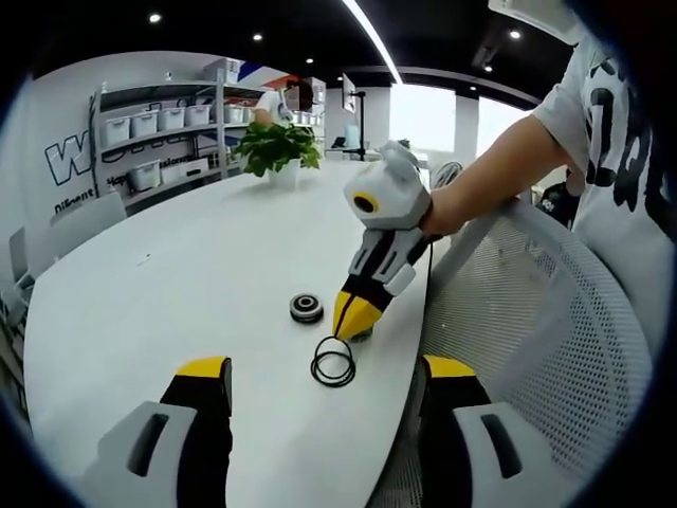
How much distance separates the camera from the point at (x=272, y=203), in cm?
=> About 72.3 cm.
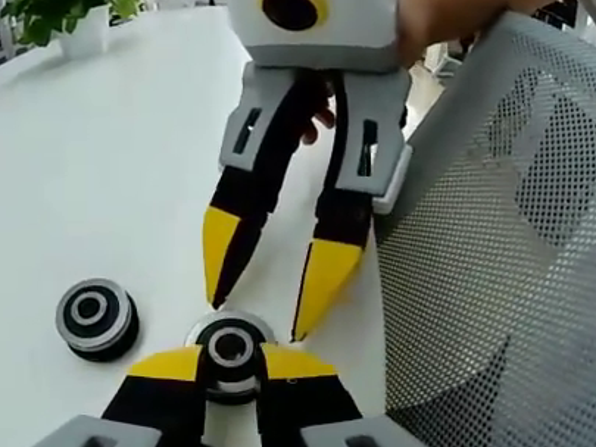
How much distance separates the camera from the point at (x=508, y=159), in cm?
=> About 16.0 cm.
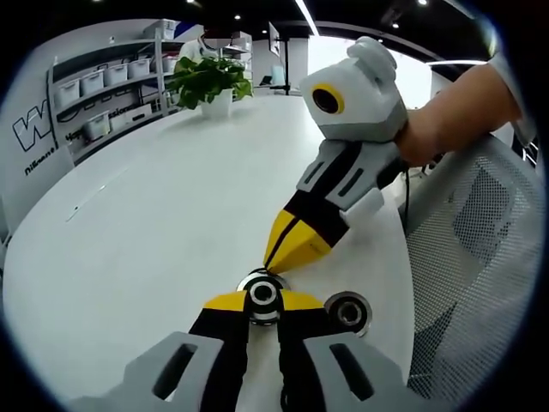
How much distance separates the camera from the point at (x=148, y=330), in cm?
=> About 10.5 cm.
